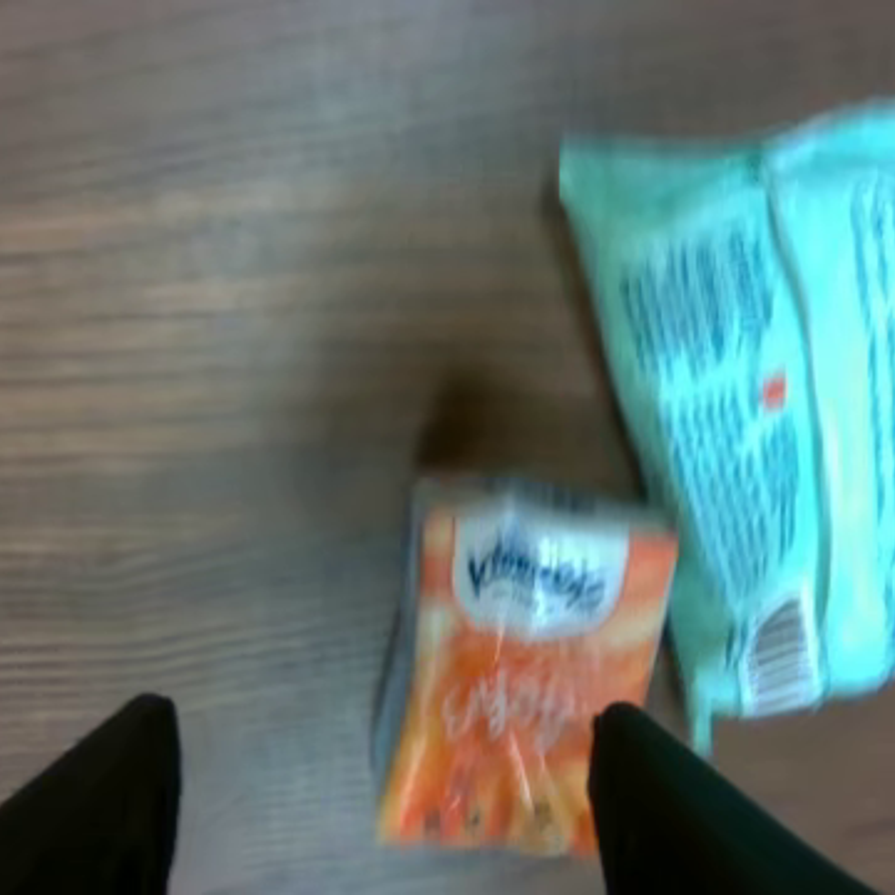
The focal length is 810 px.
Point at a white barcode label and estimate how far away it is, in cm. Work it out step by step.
Location: (779, 660)
Endpoints: (743, 658), (815, 650)
Size in the image = sqrt((815 - 743)**2 + (658 - 650)**2) = 72 px
Physical size ~ 1.5 cm
Depth = focal length * physical size / size in the image = 810 * 1.5 / 72 = 16.9 cm
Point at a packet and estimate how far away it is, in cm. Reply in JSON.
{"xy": [540, 563], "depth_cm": 14.2}
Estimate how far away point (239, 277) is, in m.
0.164
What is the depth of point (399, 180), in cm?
15.9
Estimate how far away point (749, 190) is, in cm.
13.4
